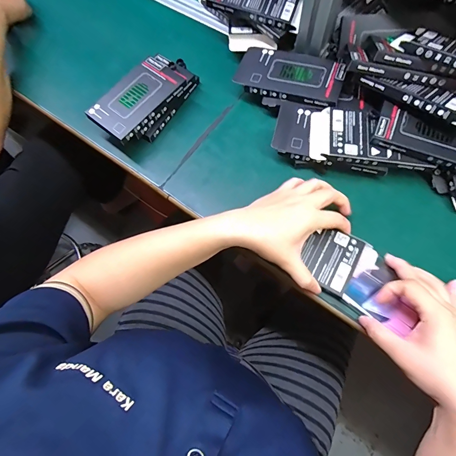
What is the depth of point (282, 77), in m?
0.44
